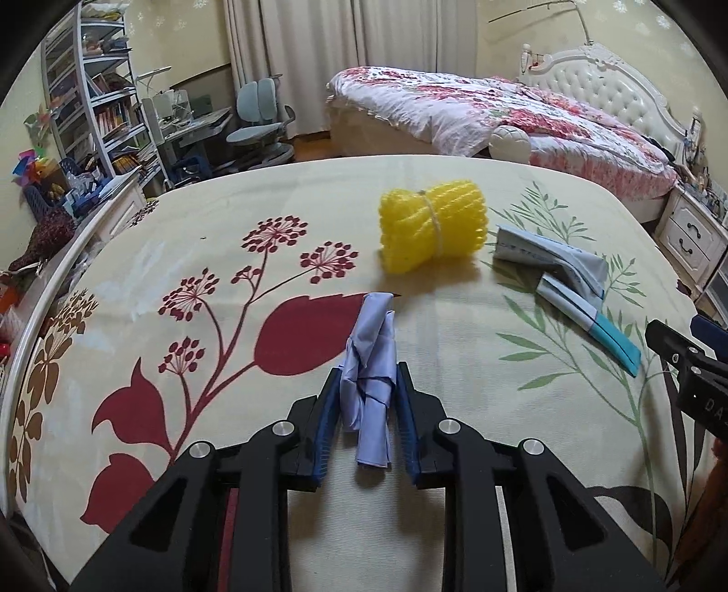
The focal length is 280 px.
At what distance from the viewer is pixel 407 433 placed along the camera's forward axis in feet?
0.257

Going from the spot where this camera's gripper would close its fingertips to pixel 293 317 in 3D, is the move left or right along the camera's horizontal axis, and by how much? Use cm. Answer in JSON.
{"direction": "left", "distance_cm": 4.1}

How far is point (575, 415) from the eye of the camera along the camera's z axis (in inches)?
4.01

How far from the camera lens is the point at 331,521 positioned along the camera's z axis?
0.285ft

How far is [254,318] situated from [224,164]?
2.596 meters

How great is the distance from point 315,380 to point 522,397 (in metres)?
0.101

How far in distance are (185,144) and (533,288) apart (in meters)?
2.080

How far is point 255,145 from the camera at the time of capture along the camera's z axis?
201.7 cm

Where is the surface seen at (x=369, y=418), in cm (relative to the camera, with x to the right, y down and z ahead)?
(0.1, 4.1, 9.7)

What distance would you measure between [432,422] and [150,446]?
0.482 ft

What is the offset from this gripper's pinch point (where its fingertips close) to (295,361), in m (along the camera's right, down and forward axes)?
(-0.036, -0.006, 0.007)

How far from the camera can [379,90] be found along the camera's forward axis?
878mm

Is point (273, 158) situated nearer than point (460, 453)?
No

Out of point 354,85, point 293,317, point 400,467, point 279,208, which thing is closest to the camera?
point 400,467

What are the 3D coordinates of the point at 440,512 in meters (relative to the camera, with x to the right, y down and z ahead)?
(0.030, 0.082, 0.086)

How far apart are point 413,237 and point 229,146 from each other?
2650mm

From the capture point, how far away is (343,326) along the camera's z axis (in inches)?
5.89

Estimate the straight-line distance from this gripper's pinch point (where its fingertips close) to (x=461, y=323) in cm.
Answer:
6.0

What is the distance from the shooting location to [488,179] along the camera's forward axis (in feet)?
0.851

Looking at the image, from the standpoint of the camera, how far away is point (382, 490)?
95 millimetres

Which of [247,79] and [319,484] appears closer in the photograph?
[319,484]

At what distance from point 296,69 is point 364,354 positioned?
2751 mm

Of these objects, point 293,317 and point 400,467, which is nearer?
point 400,467

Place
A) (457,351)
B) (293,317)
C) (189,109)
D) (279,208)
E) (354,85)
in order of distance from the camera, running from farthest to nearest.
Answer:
1. (189,109)
2. (354,85)
3. (279,208)
4. (293,317)
5. (457,351)

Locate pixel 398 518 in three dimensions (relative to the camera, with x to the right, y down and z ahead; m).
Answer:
(0.013, 0.083, 0.086)

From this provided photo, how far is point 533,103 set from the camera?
847 millimetres

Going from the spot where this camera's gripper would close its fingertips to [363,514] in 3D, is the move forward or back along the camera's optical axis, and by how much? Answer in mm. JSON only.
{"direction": "back", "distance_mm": 42}
